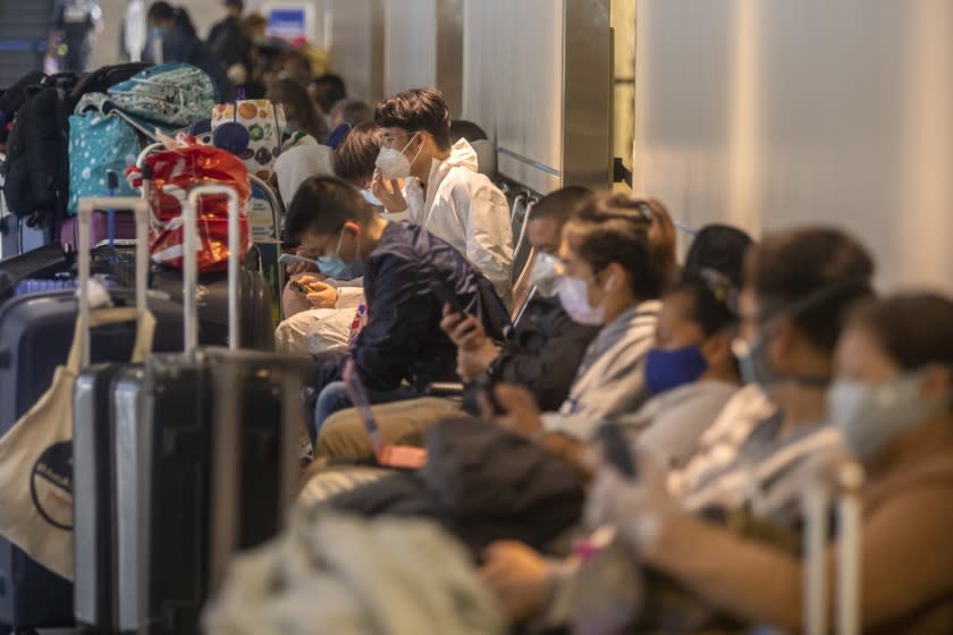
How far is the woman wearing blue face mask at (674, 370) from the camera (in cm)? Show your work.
Edge pixels: (724, 278), (661, 464)
True size ≈ 38.4 cm
Size in the image = √((724 − 661)² + (464 − 278)²) = 196 px
Focal length ≈ 3670 px
Depth = focal length × true size ÷ size in the image = 3670 × 38.4 ÷ 196 = 719.0 cm
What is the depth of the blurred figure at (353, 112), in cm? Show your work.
Edge pixels: (328, 115), (373, 111)
True size ≈ 24.9 cm
Size in the image = √((373 − 328)² + (115 − 111)²) = 45 px
Depth = focal length × true size ÷ size in the image = 3670 × 24.9 ÷ 45 = 2030.7 cm
